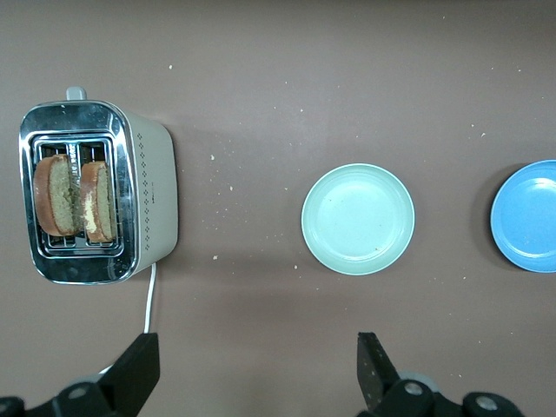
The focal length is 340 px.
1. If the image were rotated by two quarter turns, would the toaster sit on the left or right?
right
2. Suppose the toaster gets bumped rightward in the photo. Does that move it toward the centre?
yes
